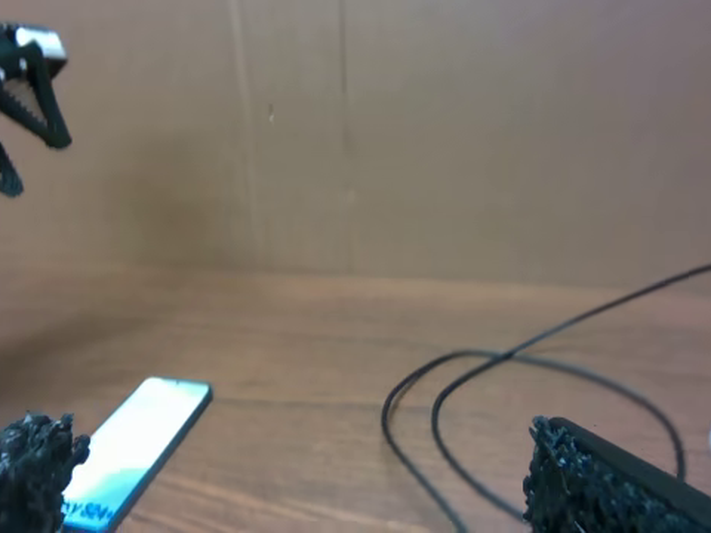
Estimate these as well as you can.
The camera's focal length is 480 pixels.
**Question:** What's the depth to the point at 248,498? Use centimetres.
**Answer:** Approximately 33.4 cm.

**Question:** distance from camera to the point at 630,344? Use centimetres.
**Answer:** Approximately 49.2 cm.

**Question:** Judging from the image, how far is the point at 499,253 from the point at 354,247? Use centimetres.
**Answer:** Approximately 18.5 cm.

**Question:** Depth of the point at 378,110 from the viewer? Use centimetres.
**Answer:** Approximately 58.8 cm.

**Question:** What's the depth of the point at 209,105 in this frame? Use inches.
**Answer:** Approximately 24.9 in.

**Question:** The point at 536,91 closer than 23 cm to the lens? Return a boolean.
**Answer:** False

